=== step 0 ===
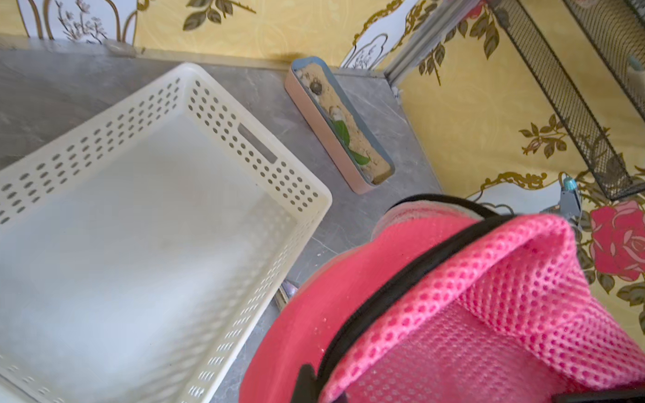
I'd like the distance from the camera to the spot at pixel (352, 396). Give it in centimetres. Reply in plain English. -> Looks like 11.6 cm.
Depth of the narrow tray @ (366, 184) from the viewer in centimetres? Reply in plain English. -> 54.9 cm or so.
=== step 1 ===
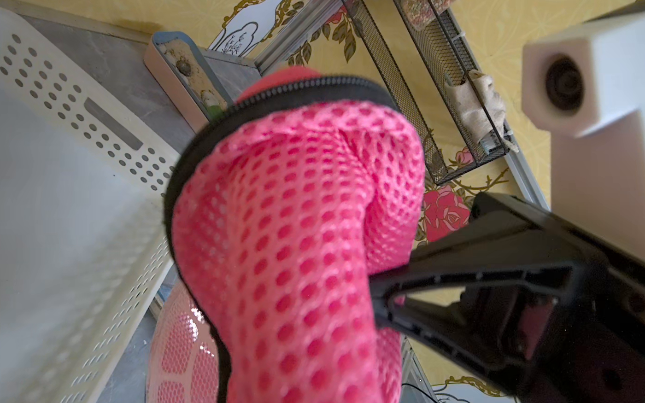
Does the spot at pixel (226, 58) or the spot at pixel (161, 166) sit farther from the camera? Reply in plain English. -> The spot at pixel (226, 58) is further away.
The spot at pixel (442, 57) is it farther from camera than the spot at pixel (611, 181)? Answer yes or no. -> Yes
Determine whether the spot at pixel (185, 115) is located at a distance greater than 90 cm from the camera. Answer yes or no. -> No
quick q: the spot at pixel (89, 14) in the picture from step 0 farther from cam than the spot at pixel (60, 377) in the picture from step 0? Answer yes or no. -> Yes
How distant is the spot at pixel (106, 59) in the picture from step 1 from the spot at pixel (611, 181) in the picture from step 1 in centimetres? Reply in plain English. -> About 57.4 cm, straight-line.
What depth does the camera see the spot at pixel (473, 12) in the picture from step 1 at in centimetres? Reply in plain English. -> Estimated at 63.1 cm.
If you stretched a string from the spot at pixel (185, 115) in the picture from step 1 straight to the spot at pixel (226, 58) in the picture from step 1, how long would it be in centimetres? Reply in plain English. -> I get 26.4 cm.
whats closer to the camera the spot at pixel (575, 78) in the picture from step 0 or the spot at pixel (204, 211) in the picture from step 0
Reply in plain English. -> The spot at pixel (204, 211) in the picture from step 0 is nearer the lens.
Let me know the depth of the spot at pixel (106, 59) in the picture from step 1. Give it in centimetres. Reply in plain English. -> 45.1 cm.
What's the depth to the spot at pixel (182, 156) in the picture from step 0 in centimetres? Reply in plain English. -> Depth: 42.5 cm.
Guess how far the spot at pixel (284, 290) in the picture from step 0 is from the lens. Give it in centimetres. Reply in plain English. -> 41.6 cm or so.
